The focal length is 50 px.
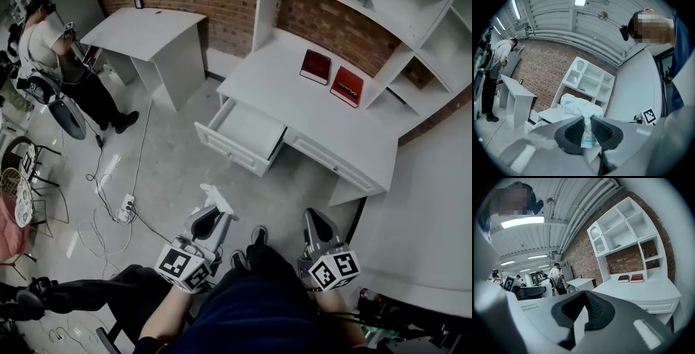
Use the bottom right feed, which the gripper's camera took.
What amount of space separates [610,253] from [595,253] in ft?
0.88

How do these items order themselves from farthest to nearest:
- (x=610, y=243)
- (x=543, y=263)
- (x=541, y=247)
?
1. (x=543, y=263)
2. (x=541, y=247)
3. (x=610, y=243)

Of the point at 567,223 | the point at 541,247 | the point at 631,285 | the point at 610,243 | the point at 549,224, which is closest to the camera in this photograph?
the point at 631,285

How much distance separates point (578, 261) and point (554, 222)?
1.65 meters

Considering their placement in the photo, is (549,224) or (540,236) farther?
(540,236)

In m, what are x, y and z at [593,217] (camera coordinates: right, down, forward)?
(0.227, -1.327, 1.120)

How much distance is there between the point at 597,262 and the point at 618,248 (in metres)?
0.76

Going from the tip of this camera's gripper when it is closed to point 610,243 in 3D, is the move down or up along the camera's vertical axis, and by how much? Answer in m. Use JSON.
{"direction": "up", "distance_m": 0.422}

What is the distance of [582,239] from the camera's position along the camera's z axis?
167.0 centimetres

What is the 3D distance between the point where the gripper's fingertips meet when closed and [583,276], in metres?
1.98

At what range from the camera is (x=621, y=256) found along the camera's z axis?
2.858 feet

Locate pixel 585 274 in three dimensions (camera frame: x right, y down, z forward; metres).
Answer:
(0.023, 0.356, 1.896)

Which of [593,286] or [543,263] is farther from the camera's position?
[543,263]

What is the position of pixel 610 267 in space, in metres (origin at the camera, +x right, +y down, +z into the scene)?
(0.572, 0.046, 1.096)

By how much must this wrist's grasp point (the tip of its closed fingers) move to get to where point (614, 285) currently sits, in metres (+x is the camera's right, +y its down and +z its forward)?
(0.449, 0.253, 0.598)

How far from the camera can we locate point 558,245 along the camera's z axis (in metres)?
2.93

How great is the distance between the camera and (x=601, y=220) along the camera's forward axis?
74.6 centimetres

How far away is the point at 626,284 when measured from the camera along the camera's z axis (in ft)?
1.87

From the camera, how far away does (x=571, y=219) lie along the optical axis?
3.770ft

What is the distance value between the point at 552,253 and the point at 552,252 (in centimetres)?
8.7

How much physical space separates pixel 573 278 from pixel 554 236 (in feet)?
7.59

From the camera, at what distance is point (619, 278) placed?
73.5 centimetres

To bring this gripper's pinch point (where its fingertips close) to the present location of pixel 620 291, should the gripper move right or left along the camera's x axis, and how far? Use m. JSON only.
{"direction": "right", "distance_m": 0.412}

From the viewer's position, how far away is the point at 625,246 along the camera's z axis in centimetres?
58.6

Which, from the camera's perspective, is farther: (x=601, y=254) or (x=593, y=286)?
(x=593, y=286)

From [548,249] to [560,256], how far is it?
1.31m

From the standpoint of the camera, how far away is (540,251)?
241.6cm
